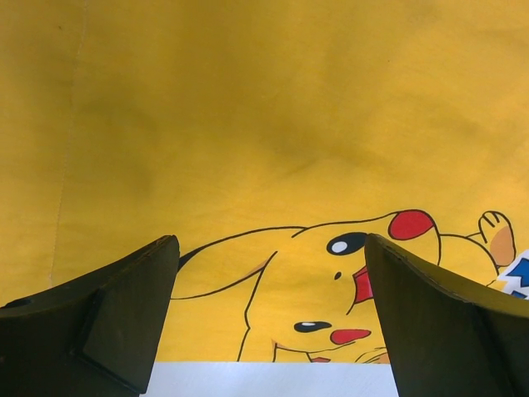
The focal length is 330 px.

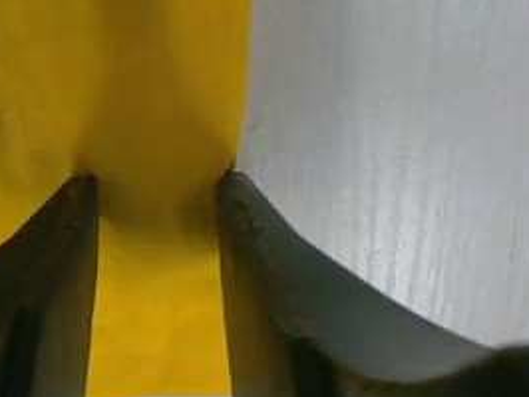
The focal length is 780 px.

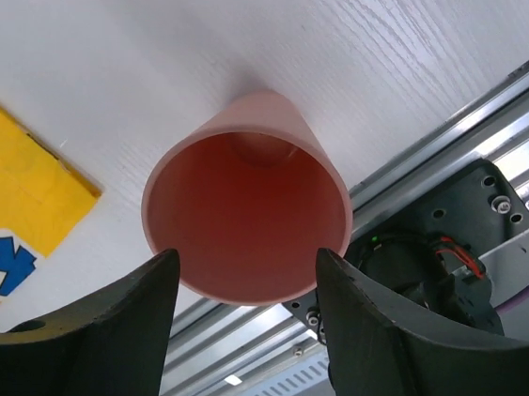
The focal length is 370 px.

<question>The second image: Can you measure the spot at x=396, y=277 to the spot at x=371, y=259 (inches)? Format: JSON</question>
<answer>{"value_in": 0.3}</answer>
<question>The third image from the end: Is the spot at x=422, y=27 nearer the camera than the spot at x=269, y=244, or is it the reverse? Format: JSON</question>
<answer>{"value": "spot at x=422, y=27"}</answer>
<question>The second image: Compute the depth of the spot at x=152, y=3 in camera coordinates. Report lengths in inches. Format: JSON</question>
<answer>{"value_in": 4.5}</answer>
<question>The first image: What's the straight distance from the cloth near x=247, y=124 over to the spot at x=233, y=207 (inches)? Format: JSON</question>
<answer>{"value_in": 1.9}</answer>
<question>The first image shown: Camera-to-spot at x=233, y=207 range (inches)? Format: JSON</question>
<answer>{"value_in": 7.3}</answer>
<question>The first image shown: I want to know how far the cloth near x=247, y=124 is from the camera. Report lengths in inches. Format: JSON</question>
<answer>{"value_in": 6.3}</answer>
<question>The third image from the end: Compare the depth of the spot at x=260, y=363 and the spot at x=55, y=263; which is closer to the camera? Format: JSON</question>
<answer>{"value": "spot at x=55, y=263"}</answer>
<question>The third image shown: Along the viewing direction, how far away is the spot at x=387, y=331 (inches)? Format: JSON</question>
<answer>{"value_in": 2.9}</answer>
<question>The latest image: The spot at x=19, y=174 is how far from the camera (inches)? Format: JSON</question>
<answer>{"value_in": 11.2}</answer>
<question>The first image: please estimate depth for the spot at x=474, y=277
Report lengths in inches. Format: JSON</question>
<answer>{"value_in": 10.9}</answer>
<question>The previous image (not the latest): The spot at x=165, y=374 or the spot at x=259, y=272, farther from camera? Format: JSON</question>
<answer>{"value": "spot at x=165, y=374"}</answer>
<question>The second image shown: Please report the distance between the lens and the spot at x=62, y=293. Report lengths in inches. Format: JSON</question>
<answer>{"value_in": 3.6}</answer>
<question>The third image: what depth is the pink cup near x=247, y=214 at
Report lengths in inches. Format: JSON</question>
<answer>{"value_in": 8.8}</answer>
